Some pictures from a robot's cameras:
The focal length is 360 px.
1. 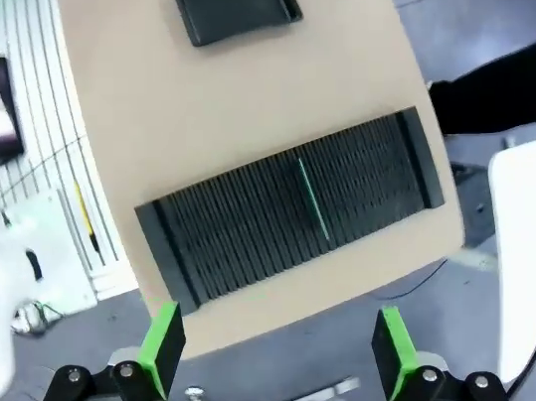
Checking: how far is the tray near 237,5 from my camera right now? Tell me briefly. Somewhere near 54.5 centimetres.
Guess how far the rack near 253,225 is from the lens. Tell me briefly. Maybe 54.3 centimetres.
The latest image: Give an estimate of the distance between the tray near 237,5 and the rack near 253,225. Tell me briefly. Around 37.4 centimetres.
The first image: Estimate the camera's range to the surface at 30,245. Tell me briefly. The depth is 50.1 centimetres.
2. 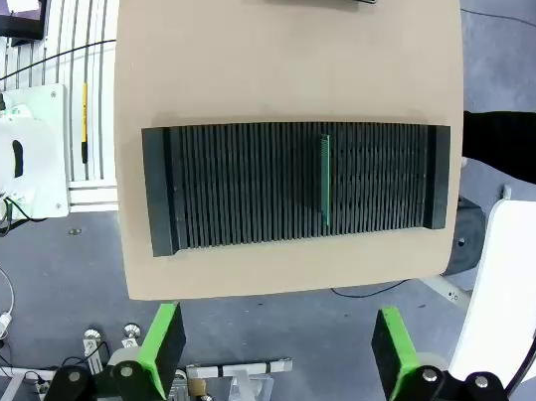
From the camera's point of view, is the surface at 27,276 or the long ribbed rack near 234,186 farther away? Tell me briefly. The surface at 27,276, I'd say.
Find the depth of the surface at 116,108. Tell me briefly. Around 47.4 centimetres.
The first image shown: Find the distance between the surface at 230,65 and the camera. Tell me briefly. It's about 54.8 centimetres away.
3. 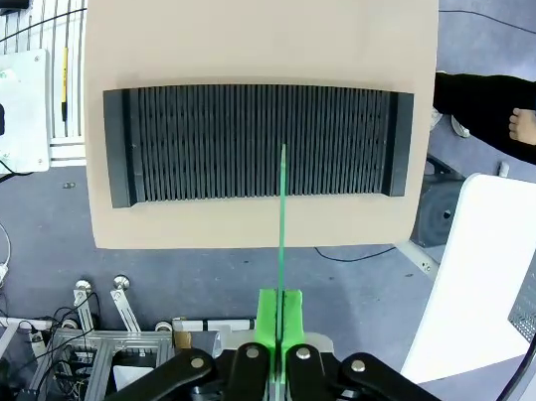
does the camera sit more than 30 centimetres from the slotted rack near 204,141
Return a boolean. true
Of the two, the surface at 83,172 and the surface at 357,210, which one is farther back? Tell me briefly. Probably the surface at 83,172.
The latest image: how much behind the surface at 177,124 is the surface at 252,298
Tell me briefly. 119.1 centimetres more distance.
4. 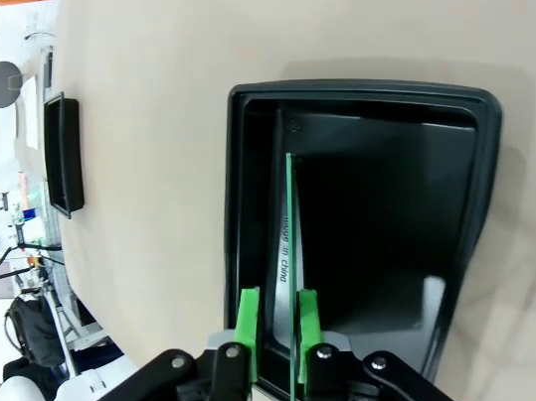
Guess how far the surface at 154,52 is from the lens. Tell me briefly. 30.0 centimetres.
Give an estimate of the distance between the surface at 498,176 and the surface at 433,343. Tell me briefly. Somewhere around 7.8 centimetres.
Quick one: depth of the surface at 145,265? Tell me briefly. That's 37.4 centimetres.
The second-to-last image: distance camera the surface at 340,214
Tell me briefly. Close to 63.0 centimetres.
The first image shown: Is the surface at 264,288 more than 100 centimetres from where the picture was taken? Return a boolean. false
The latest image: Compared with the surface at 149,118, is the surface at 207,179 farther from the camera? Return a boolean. false
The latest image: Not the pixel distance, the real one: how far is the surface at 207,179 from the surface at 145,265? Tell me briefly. Around 16.4 centimetres, point to point.
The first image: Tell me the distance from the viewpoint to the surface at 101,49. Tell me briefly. The depth is 50.8 centimetres.
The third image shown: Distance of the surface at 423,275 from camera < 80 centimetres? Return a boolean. false
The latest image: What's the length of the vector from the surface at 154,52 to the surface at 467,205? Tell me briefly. About 29.1 centimetres.
